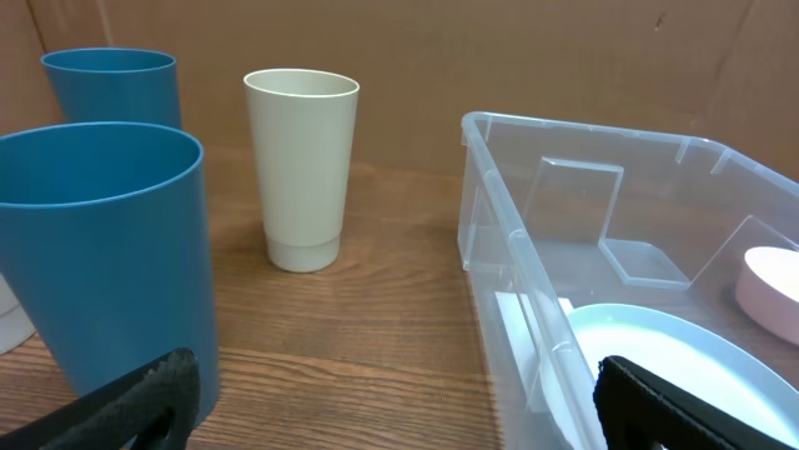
A hand reaching in from which edge of the photo is less likely to knock the container at (617, 216), left or right? left
To separate the blue cup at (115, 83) from the gripper, is it good advice to move the blue cup toward the camera image's right? no
If the blue cup were pushed to the left in the image, would it end up nearer the photo's centre? no
